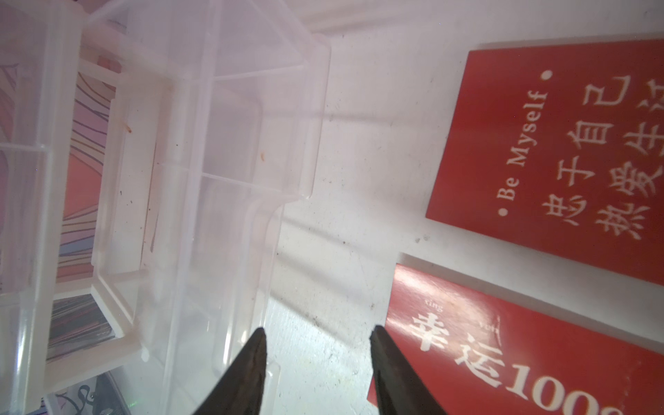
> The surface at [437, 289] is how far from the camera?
about 14.4 cm
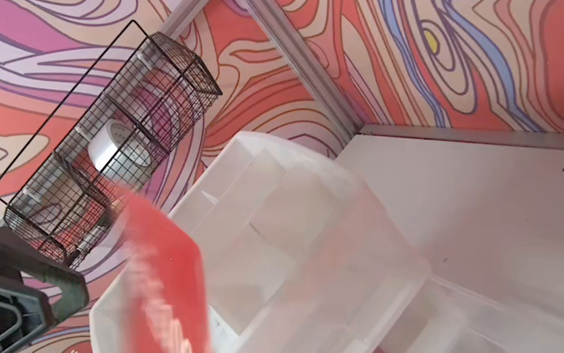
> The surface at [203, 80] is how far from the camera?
about 67.1 cm
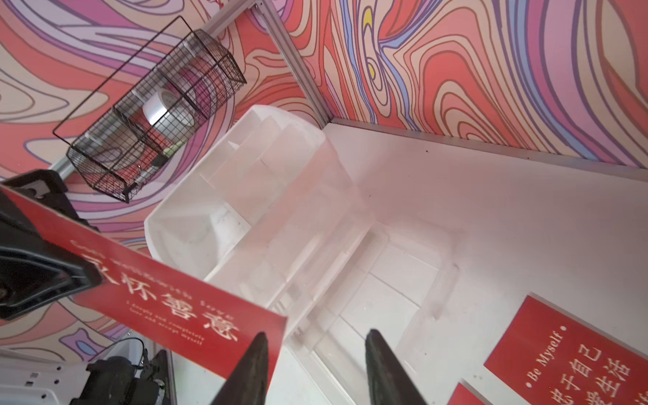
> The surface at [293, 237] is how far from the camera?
about 30.5 cm
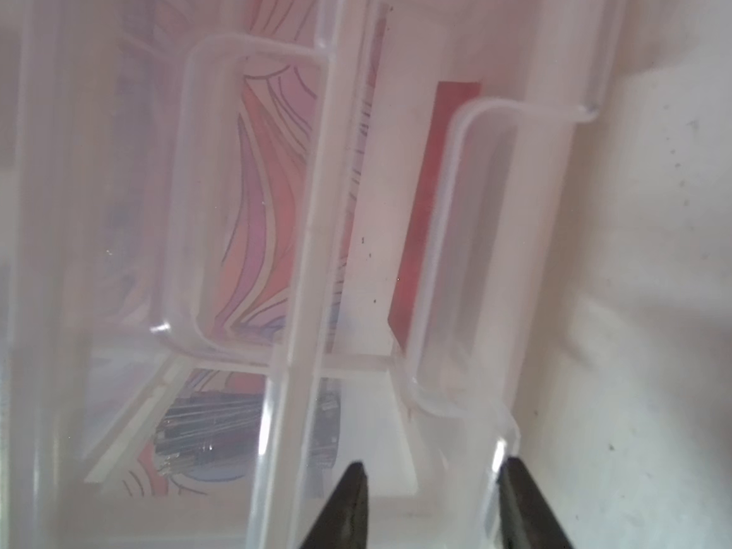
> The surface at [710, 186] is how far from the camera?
about 8.3 cm
